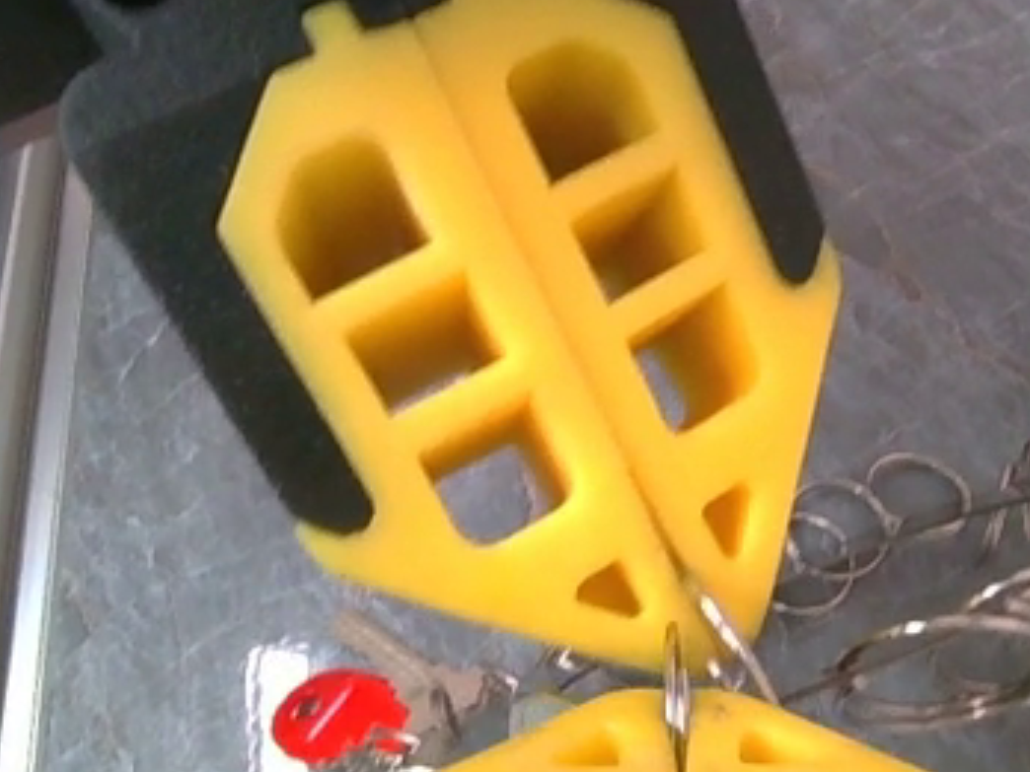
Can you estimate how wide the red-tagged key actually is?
Approx. 18 mm
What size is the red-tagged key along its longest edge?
Approx. 27 mm
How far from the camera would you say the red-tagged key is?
Approx. 239 mm
